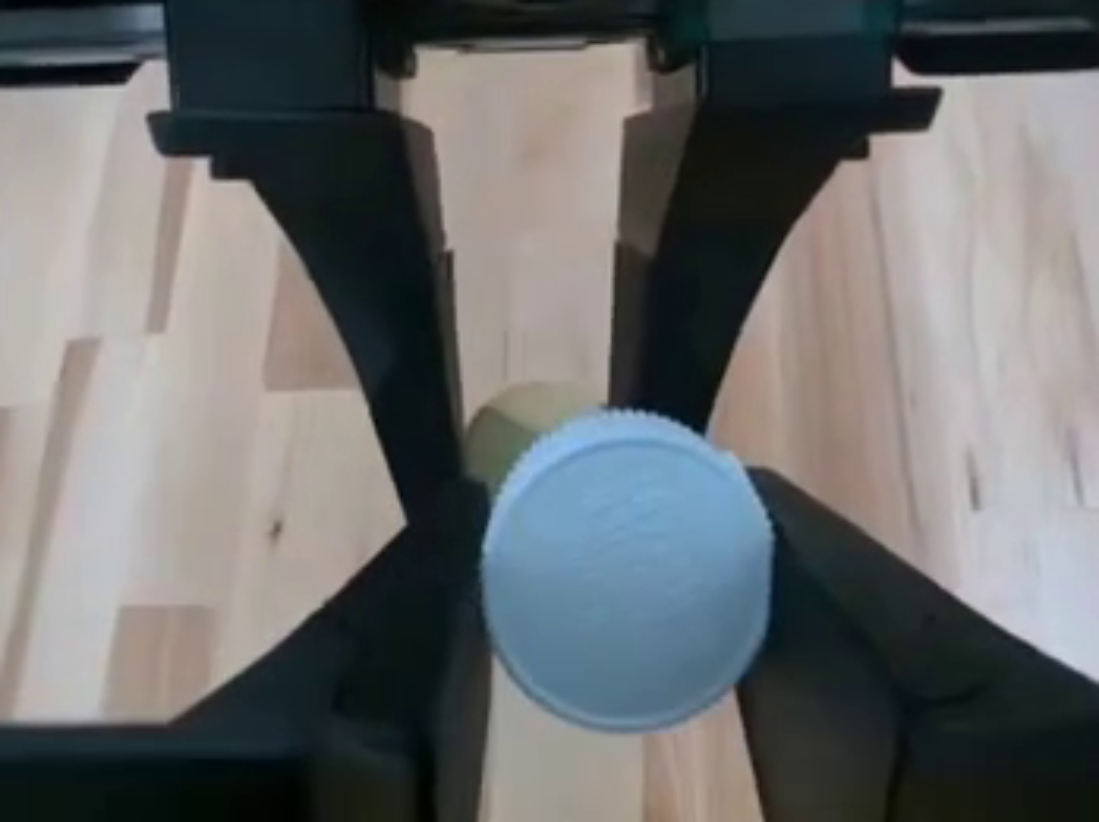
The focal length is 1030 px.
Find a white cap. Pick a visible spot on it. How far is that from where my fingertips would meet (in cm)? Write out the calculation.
Where the fingertips would meet: at (596, 525), depth ~ 10.9 cm
White cap: at (625, 543), depth ~ 8.5 cm
Ahead = object depth - fingertip depth = 8.5 - 10.9 = -2.4 cm
Right of the fingertips ~ 0.0 cm
Down from the fingertips ~ -0.2 cm
Total distance = sqrt(ahead**2 + right**2 + down**2) = sqrt((-2.4)**2 + 0.0**2 + (-0.2)**2) = 2.4 cm
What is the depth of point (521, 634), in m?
0.085
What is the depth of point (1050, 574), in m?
0.272
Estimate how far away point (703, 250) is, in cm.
12.9
